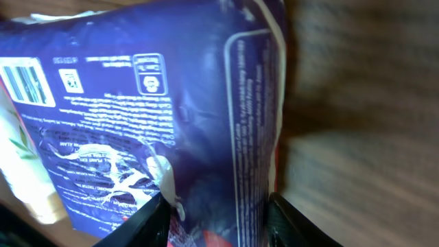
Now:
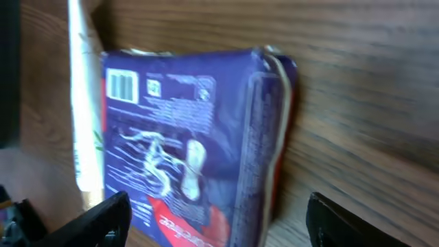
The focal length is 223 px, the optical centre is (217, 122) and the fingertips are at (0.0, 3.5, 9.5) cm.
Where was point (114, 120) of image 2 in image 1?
[37, 133]
